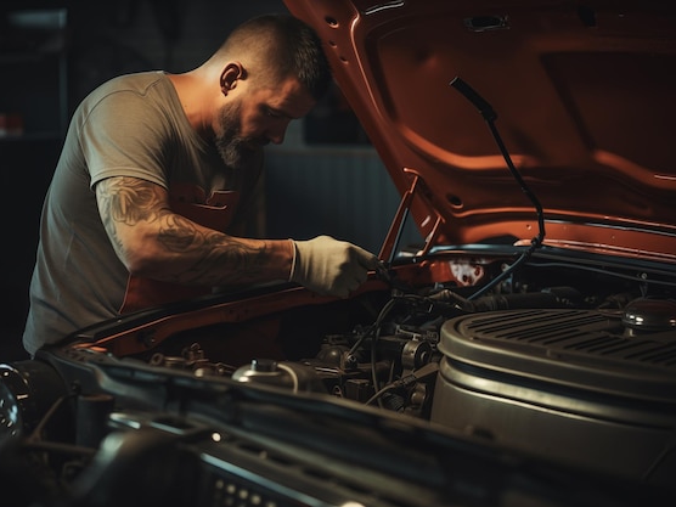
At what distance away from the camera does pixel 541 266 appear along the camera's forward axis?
2333mm

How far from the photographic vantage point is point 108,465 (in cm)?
115

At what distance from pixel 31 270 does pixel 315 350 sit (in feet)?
13.5

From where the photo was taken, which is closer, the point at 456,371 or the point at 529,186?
the point at 456,371

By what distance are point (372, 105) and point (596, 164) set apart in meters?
0.52

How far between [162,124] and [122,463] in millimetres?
1042

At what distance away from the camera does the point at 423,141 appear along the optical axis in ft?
7.46

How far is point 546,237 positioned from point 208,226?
2.66 ft

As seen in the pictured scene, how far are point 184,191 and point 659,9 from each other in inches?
40.9

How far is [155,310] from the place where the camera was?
182cm

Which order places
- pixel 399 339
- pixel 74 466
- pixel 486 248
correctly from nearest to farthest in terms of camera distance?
pixel 74 466 < pixel 399 339 < pixel 486 248

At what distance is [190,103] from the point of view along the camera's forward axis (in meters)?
2.15

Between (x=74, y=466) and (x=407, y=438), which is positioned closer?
(x=407, y=438)

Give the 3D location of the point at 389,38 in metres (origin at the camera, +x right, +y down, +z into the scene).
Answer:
(0.11, -0.46, 2.05)

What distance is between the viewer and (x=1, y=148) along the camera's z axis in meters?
5.62

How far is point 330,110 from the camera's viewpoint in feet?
20.9

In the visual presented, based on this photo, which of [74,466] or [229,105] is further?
[229,105]

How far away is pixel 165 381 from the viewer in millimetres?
1376

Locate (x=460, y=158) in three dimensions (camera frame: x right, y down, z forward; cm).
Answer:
(29, -22, 228)

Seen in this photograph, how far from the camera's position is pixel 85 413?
143 cm

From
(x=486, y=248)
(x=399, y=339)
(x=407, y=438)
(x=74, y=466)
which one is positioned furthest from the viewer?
(x=486, y=248)

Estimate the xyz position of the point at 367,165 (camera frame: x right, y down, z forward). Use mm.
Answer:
(191, -563, 6201)

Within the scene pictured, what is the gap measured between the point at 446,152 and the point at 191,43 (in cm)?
495
